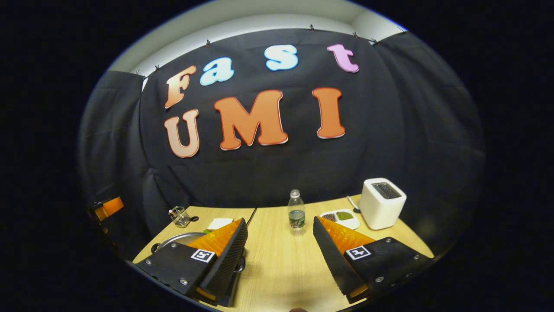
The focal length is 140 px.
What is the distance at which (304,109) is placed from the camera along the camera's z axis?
2.144 ft

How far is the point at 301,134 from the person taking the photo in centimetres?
68.6

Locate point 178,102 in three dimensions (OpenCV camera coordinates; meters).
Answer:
(-0.616, -0.398, 0.622)

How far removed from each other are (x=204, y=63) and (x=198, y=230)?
1.074m

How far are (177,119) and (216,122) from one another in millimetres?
274

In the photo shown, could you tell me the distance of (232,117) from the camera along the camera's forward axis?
2.207 ft

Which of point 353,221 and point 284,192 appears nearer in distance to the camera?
point 353,221

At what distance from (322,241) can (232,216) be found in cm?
64.0

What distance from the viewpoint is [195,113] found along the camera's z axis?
0.656 m

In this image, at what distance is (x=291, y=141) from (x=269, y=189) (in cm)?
32.3

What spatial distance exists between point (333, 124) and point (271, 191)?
0.537m

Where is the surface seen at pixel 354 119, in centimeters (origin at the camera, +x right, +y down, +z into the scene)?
(41.9, -24.8, 64.9)

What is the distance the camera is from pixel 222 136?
27.46 inches

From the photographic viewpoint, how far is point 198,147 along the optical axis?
705 mm

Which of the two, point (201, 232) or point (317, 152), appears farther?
point (317, 152)

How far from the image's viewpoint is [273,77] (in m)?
0.620

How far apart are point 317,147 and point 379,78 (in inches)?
28.48

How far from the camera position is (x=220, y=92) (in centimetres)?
64.2

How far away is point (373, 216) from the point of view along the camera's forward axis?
0.365 m

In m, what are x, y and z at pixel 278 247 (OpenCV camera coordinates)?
(0.000, 0.363, 0.409)
